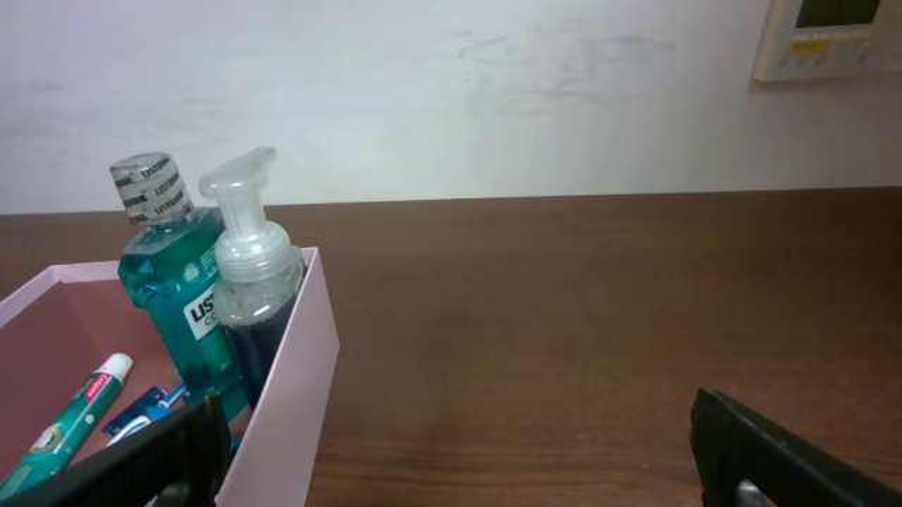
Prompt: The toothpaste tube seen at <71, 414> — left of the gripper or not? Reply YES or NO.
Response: YES

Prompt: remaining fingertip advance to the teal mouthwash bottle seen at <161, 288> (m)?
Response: around 0.144 metres

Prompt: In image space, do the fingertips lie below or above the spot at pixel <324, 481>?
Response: above

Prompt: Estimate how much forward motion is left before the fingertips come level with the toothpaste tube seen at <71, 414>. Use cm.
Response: around 15.0 centimetres

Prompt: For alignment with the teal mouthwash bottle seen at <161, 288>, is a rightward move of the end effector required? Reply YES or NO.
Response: NO

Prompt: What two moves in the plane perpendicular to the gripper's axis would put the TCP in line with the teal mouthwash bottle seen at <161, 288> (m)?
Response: left by 0.157 metres; down by 0.050 metres

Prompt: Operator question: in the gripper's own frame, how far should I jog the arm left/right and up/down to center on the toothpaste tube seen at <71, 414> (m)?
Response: left by 0.246 metres; down by 0.148 metres

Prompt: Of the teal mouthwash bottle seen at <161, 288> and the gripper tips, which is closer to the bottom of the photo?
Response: the gripper tips

